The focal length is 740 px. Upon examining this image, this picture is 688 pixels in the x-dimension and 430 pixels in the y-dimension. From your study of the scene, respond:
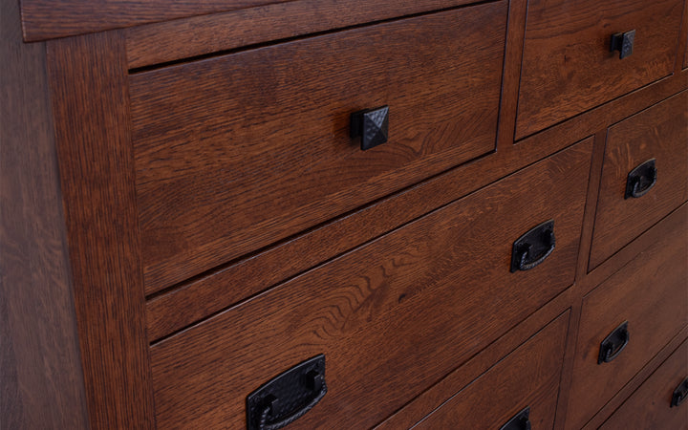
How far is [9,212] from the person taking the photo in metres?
0.55

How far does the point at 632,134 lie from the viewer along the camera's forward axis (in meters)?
1.09

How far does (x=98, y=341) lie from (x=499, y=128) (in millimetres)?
498

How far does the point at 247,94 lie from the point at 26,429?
14.1 inches

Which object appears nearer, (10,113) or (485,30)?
(10,113)

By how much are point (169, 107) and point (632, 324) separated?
1.03 metres

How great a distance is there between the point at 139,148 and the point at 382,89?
248 millimetres

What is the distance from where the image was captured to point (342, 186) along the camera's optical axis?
0.66 meters

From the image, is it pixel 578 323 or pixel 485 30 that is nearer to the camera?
pixel 485 30

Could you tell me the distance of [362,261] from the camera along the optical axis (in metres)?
0.70

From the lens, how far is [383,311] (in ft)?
2.45

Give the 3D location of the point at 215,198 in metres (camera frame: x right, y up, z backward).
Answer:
(-0.10, 0.01, -0.55)

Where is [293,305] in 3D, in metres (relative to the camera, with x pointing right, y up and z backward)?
(-0.04, -0.08, -0.65)

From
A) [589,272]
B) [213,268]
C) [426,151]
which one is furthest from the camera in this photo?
[589,272]

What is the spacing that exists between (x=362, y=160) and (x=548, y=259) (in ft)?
1.40

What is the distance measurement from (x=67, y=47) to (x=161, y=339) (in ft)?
0.74

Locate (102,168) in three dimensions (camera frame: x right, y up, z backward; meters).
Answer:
(-0.15, 0.03, -0.48)

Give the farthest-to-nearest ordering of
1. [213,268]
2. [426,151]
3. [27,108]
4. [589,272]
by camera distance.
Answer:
[589,272]
[426,151]
[213,268]
[27,108]

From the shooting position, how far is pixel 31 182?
0.50 meters

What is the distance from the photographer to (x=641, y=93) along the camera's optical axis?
3.54ft

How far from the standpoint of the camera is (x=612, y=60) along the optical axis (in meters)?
0.98

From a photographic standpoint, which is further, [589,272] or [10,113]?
[589,272]

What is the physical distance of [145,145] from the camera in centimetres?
50
